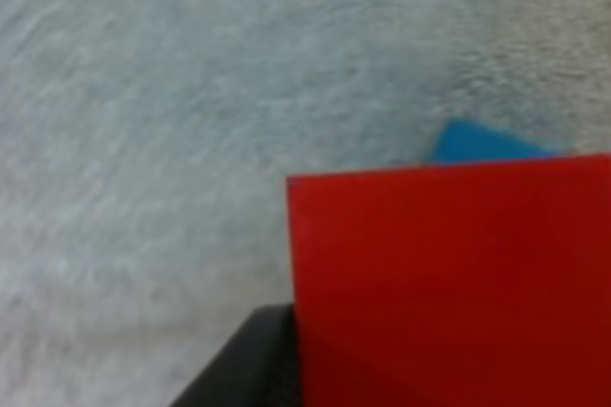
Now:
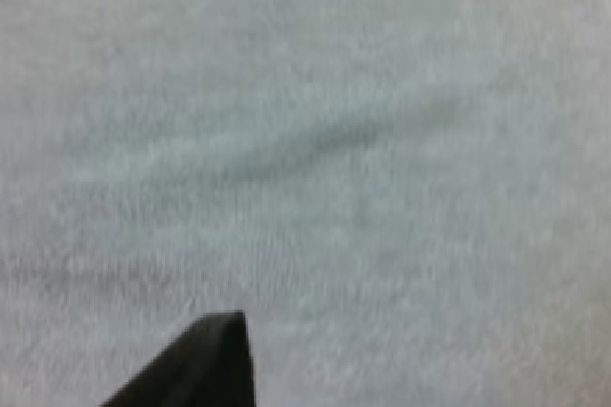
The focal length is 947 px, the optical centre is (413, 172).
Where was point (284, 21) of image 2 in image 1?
out of view
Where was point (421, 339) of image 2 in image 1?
out of view
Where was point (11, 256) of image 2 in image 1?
out of view
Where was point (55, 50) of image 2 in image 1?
out of view
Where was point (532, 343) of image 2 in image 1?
out of view
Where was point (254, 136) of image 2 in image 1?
out of view
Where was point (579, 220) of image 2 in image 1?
out of view
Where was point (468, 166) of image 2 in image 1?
out of view
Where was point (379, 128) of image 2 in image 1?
out of view
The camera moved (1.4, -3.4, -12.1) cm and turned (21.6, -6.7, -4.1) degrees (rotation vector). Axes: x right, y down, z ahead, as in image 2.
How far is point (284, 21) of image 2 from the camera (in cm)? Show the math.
Same point in image 1: out of view, so can't triangulate
Depth ≈ 40.3 cm
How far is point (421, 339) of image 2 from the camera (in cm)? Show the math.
Same point in image 1: out of view, so can't triangulate
Depth ≈ 35.0 cm
